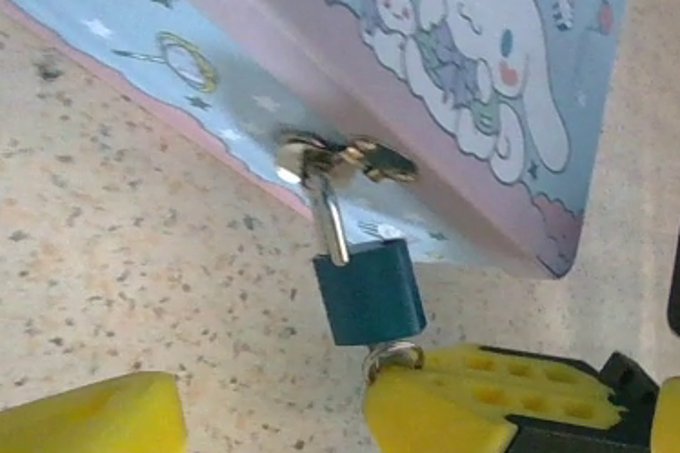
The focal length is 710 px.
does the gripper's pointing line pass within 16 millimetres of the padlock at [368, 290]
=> No.
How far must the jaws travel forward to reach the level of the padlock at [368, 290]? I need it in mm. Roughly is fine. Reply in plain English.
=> Moving straight along its axis, the tool tip reaches the level of the padlock at [368, 290] after 73 millimetres.
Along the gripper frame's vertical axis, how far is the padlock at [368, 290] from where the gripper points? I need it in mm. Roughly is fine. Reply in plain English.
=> The gripper's vertical error to the padlock at [368, 290], expressed in its own frame, is 37 millimetres down.
